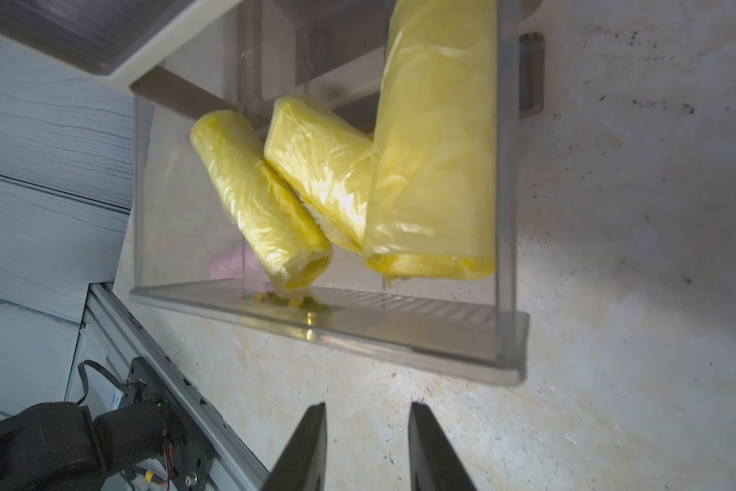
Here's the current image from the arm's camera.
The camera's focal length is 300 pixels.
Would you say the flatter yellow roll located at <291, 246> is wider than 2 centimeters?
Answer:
yes
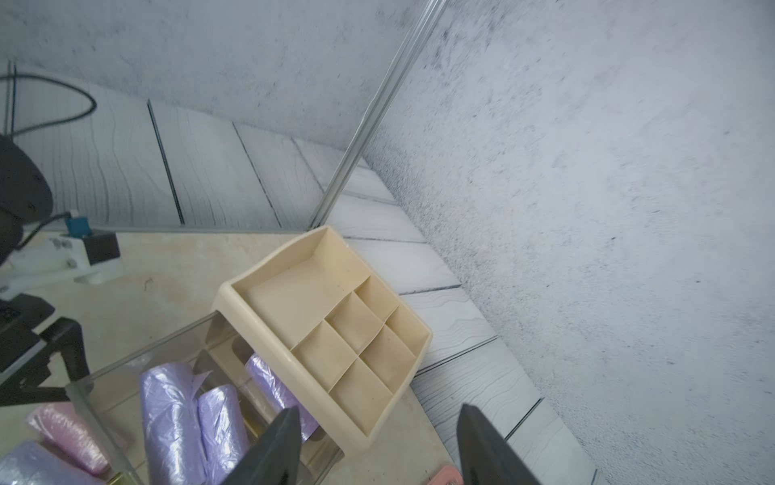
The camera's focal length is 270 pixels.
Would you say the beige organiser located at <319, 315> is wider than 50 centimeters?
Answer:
no
